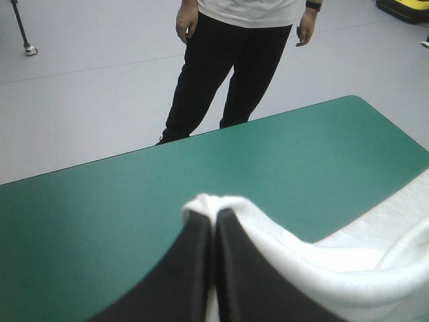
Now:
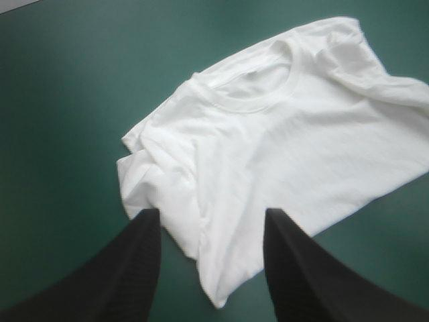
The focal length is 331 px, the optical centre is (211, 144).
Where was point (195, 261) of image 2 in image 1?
out of view
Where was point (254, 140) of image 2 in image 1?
out of view
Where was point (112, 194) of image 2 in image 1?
out of view
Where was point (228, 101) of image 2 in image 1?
hidden
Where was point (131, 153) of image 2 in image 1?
out of view
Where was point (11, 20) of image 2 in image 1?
[38, 186]
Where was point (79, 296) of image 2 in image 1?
on the gripper
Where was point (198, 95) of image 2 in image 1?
hidden
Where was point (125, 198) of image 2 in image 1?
out of view
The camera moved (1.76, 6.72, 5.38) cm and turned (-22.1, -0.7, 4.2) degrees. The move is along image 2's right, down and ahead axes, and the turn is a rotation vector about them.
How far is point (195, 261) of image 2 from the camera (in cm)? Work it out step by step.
Match in image 1: out of view, so can't triangulate
Depth ~ 41.0 cm
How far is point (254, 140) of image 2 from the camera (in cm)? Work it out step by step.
Match in image 1: out of view, so can't triangulate
Depth ~ 47.3 cm
